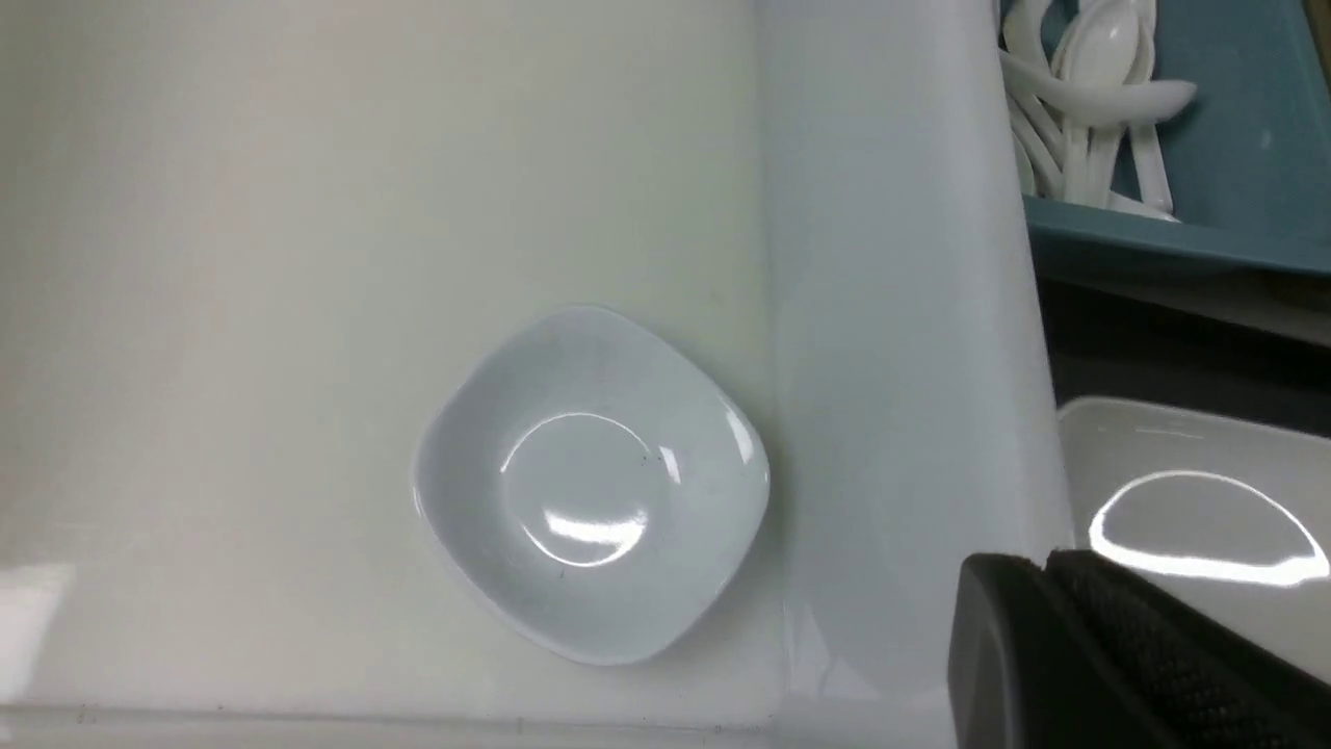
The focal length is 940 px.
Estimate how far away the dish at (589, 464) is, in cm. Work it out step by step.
Real span ≈ 13.8 cm
Opposite edges: (466, 379), (717, 595)
Span in the image = √((717 − 466)² + (595 − 379)²) = 331 px
Depth = focal length × real span / span in the image = 940 × 13.8 / 331 = 39.2 cm
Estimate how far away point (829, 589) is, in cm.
36.9
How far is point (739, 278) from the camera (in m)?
0.445
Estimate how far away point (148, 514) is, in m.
0.342
